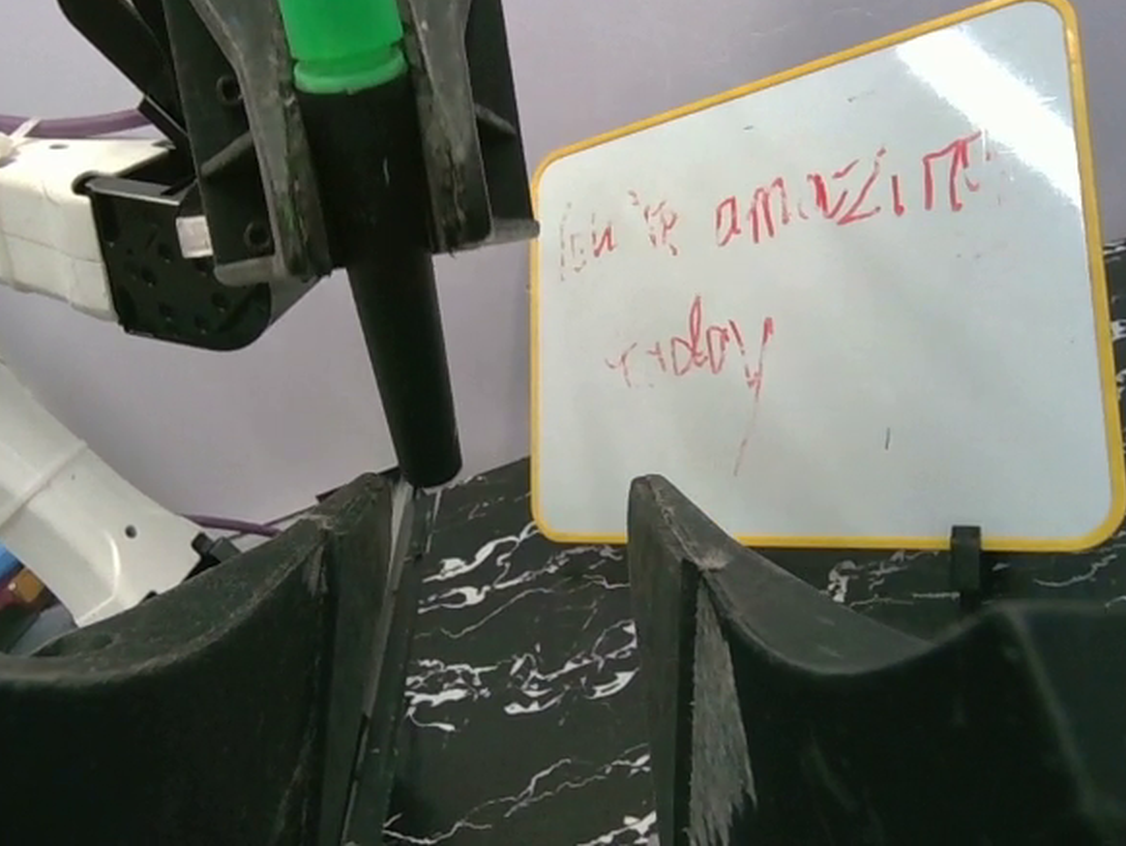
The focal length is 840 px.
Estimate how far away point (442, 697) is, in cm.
51.0
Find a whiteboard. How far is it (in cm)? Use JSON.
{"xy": [823, 324], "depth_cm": 46.7}
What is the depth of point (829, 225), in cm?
47.1
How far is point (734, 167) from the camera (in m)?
0.513
